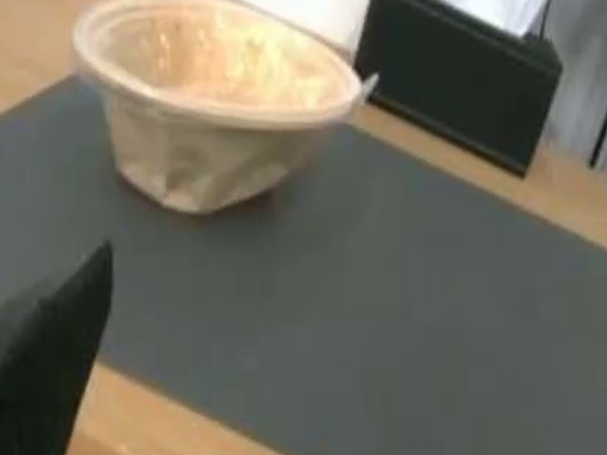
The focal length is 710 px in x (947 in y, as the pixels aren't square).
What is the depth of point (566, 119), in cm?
294.0
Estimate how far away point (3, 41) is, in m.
0.53
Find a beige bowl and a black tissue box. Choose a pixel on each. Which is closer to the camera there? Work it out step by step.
Beige bowl: at (195, 131), depth ≈ 37.8 cm
Black tissue box: at (467, 80), depth ≈ 70.6 cm
Compare the depths: 37.8 < 70.6
Closer to the camera: beige bowl
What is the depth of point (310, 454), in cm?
31.6
